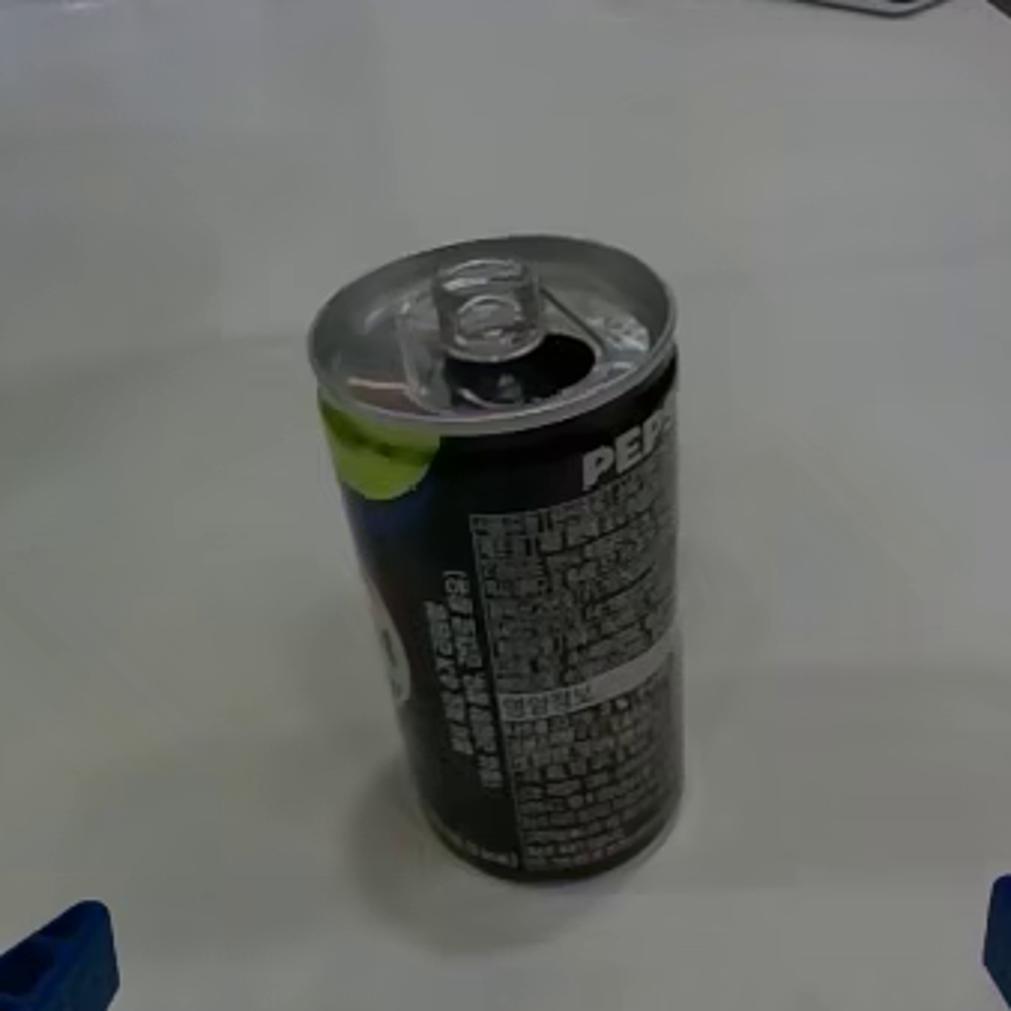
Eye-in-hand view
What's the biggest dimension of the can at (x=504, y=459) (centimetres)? 10.9 centimetres
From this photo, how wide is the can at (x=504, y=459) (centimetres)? 4.7 centimetres
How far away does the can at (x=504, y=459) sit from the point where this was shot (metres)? 0.151 metres
